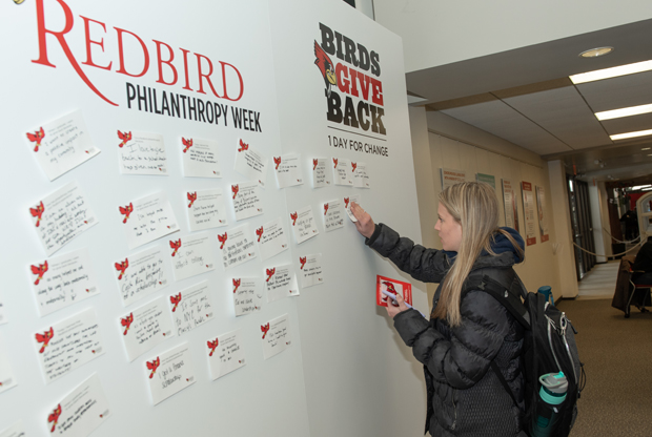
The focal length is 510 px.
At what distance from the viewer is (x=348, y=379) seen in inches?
76.0

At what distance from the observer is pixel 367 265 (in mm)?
2150

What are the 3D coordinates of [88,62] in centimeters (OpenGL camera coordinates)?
(-50, 33, -109)

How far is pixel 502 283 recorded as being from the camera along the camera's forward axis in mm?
1669

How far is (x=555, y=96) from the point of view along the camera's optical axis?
4.95m

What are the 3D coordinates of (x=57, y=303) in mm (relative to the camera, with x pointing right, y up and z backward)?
(-514, -162, -977)

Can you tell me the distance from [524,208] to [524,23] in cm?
498

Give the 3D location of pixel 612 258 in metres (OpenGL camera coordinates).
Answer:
(9.21, -1.30, -16.44)

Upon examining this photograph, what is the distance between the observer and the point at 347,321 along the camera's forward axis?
77.3 inches

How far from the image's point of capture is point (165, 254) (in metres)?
1.22

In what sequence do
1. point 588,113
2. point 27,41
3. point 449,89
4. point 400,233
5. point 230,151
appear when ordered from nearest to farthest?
1. point 27,41
2. point 230,151
3. point 400,233
4. point 449,89
5. point 588,113

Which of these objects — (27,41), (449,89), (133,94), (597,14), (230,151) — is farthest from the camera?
(449,89)

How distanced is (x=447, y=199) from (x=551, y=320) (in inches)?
21.4

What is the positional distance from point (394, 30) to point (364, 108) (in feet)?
4.88

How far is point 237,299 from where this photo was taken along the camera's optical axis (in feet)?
4.70

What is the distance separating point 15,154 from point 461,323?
1318mm

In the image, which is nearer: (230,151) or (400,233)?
(230,151)

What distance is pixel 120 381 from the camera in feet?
3.59

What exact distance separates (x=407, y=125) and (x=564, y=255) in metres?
8.15

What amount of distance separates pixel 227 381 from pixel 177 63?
33.5 inches

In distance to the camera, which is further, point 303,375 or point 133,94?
point 303,375

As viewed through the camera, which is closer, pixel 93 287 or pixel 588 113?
pixel 93 287

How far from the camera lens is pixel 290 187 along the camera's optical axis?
5.62ft
